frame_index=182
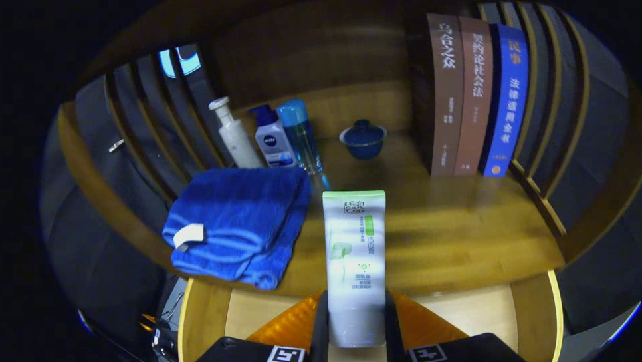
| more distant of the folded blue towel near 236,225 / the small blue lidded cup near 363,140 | small blue lidded cup |
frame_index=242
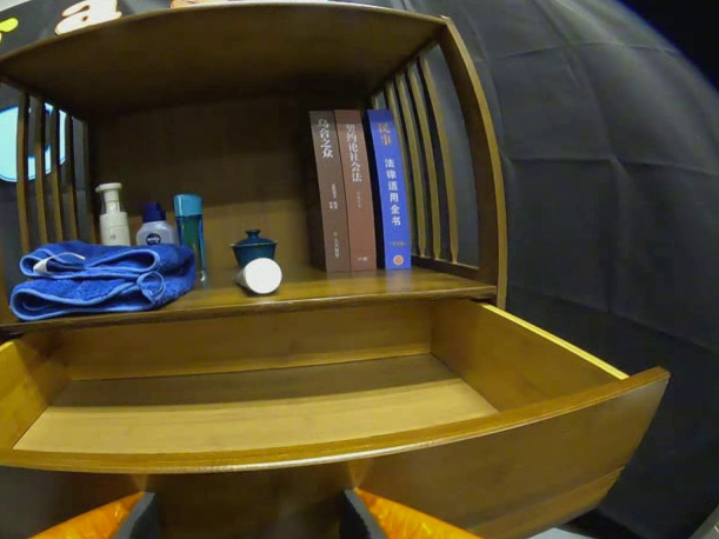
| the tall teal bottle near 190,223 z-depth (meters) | 0.51 |
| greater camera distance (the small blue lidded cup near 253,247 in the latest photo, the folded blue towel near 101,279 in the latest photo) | small blue lidded cup |
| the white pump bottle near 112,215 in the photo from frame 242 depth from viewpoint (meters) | 0.48 |
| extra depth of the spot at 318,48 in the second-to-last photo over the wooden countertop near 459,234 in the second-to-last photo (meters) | 0.12 |
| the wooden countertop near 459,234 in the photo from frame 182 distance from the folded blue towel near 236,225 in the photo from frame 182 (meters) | 0.25 |
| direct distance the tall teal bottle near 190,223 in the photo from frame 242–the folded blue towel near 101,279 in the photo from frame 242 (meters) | 0.21 |
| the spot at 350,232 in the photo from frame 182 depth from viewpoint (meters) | 0.12 |
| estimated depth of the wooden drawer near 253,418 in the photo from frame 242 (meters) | 0.33 |
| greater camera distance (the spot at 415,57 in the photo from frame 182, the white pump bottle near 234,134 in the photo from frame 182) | white pump bottle near 234,134 in the photo from frame 182 |
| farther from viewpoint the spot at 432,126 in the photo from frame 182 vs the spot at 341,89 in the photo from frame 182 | spot at 341,89 in the photo from frame 182 |
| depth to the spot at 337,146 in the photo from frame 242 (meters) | 0.52 |
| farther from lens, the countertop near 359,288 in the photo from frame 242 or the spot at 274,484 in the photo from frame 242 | countertop near 359,288 in the photo from frame 242 |
